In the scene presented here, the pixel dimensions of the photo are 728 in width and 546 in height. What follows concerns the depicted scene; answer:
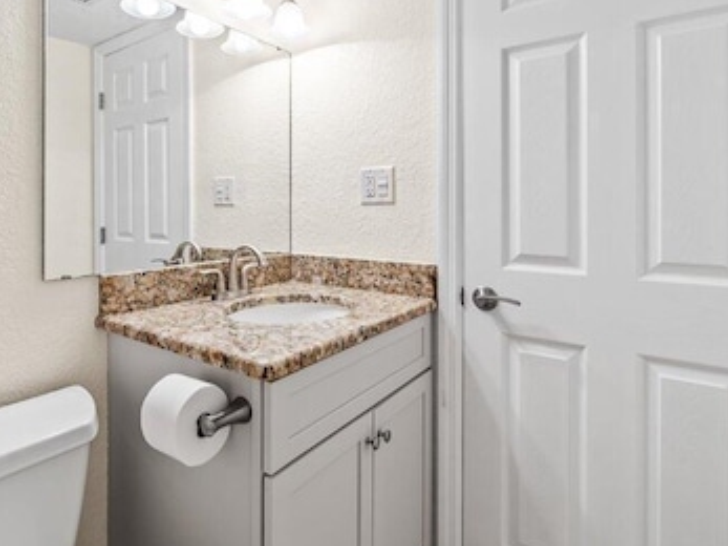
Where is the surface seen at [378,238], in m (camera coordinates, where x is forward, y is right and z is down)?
(1.70, 0.03, -0.13)

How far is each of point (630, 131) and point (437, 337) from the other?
0.75 m

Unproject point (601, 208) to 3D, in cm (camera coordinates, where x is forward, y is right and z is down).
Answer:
(136, 57, -18)

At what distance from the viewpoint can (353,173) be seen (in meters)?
1.72

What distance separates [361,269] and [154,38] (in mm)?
983

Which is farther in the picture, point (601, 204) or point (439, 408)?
point (439, 408)

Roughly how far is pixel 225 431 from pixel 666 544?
1.09 m

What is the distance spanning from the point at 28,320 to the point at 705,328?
155 centimetres

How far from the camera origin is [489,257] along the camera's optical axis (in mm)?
1515

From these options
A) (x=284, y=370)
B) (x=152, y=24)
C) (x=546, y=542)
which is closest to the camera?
(x=284, y=370)

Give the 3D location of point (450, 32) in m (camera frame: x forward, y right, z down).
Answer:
(1.47, 0.24, -0.73)

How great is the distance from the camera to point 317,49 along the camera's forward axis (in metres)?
1.73

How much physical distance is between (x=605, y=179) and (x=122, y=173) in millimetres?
1242

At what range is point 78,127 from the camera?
1.09m

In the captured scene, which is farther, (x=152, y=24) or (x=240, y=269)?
(x=240, y=269)

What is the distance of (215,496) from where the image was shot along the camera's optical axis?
1.06m

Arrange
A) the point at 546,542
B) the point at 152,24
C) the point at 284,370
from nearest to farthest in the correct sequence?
the point at 284,370, the point at 152,24, the point at 546,542

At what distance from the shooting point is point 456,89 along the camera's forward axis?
1.49 metres

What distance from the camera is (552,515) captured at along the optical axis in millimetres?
1524

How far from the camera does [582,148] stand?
1365mm

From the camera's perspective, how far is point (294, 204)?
1836 millimetres

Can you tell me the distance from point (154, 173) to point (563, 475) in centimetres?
138

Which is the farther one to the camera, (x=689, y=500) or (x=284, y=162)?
(x=284, y=162)
